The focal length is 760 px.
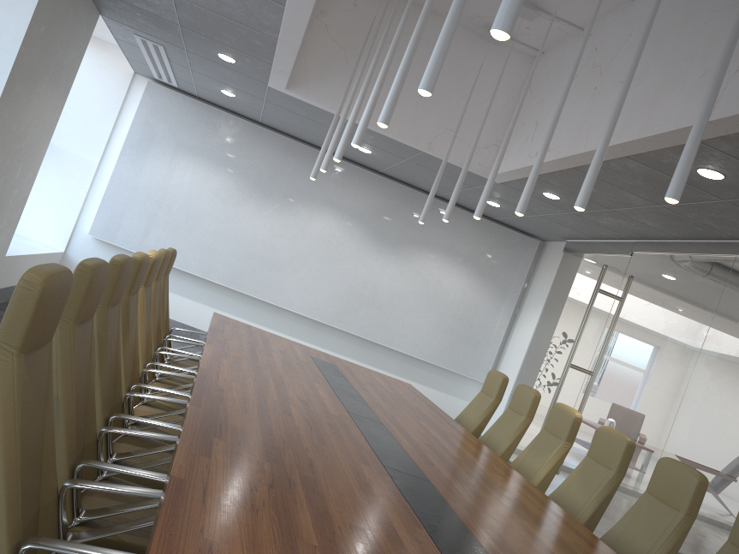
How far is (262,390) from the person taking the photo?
4622mm

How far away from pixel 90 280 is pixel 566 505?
3.80 meters

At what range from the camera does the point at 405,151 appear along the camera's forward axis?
9610 millimetres

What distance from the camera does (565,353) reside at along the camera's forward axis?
34.1ft

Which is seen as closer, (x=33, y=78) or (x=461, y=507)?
(x=461, y=507)

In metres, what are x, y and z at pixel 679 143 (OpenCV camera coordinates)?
(2.23, -0.96, 5.52)

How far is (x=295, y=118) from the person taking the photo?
10.2 m

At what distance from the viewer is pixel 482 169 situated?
906 cm

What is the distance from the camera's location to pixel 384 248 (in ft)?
39.2

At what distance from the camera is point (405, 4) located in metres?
8.80

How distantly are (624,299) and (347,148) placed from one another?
171 inches

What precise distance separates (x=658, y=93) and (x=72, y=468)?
190 inches

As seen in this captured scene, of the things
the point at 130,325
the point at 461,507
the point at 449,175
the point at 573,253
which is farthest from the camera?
the point at 573,253

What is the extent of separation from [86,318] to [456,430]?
3.73 m

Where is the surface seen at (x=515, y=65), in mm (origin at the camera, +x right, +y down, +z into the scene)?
(1731, -2517, 9069)

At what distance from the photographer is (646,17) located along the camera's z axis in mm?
6431

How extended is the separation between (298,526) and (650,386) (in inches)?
262

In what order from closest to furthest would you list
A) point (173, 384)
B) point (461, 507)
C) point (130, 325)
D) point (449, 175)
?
point (461, 507) < point (130, 325) < point (173, 384) < point (449, 175)

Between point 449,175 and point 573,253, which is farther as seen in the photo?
point 573,253

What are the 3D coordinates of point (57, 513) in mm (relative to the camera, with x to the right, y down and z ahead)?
(-1100, 834, 2659)

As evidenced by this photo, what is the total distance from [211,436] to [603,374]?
7.07 m

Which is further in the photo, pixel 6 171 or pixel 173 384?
pixel 6 171

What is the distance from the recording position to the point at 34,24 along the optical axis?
6.55m
